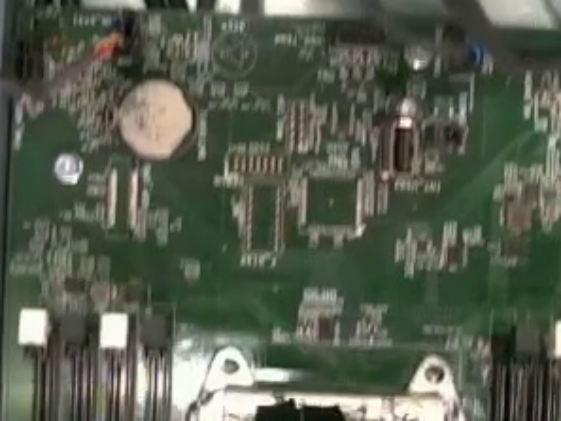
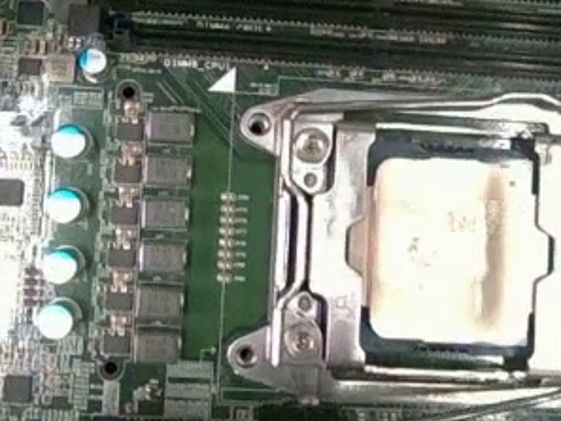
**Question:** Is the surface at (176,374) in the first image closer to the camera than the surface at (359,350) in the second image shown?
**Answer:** no

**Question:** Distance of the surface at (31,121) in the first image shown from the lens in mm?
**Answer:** 203 mm

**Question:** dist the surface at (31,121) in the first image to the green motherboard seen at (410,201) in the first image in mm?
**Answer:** 107 mm

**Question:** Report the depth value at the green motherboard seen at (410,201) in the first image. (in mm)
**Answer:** 208 mm

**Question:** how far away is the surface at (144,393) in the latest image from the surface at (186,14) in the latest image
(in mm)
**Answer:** 93 mm

